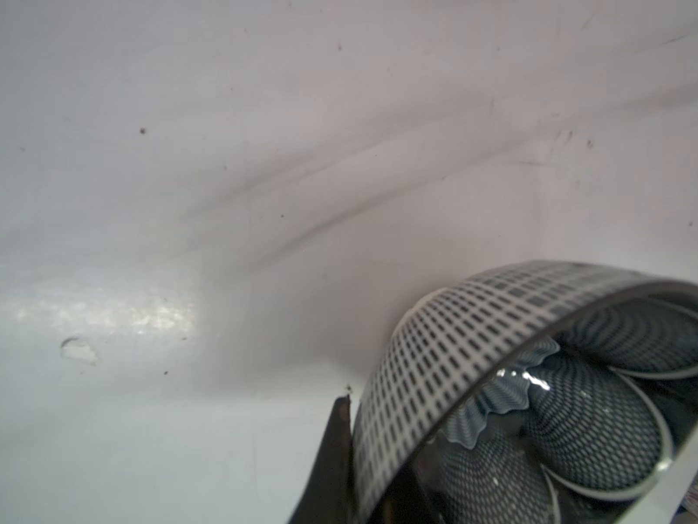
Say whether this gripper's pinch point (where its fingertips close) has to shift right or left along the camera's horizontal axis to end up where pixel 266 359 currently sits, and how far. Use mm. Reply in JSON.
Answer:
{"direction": "left", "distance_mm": 33}

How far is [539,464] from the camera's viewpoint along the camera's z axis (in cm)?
11.6

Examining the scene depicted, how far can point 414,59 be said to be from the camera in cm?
8.8

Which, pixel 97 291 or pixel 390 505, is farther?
pixel 97 291

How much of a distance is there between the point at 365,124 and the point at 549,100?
7.4cm

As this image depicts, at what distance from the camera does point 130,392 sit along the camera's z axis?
0.317 feet

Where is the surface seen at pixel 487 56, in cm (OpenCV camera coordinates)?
(4.6, -6.4, 9.4)

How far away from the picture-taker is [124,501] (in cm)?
10.7

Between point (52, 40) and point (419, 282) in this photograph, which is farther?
point (419, 282)

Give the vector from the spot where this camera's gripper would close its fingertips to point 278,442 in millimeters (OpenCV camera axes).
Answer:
(-32, 19, 22)

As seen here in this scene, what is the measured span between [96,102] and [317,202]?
0.194 feet

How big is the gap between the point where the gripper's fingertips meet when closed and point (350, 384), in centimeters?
2.4

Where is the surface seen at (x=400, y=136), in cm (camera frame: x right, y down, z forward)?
(1.7, -3.8, 9.4)

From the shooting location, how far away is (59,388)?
0.091 m

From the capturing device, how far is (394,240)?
0.105m

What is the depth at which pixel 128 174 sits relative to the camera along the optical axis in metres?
0.079

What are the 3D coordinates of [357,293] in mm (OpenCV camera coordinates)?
(3, 10, 108)

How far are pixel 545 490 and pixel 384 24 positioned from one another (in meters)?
0.162

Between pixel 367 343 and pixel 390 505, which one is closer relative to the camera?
pixel 390 505

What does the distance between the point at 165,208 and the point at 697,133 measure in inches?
8.99

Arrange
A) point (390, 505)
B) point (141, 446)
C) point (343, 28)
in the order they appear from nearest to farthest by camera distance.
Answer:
1. point (390, 505)
2. point (343, 28)
3. point (141, 446)

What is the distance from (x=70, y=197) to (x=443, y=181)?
109mm

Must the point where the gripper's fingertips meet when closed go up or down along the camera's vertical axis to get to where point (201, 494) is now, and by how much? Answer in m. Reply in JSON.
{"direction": "down", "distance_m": 0.034}

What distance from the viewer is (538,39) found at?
97 mm

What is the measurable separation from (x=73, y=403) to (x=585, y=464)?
17.2 cm

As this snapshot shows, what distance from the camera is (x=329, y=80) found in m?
0.084

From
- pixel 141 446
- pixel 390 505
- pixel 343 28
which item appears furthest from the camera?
pixel 141 446
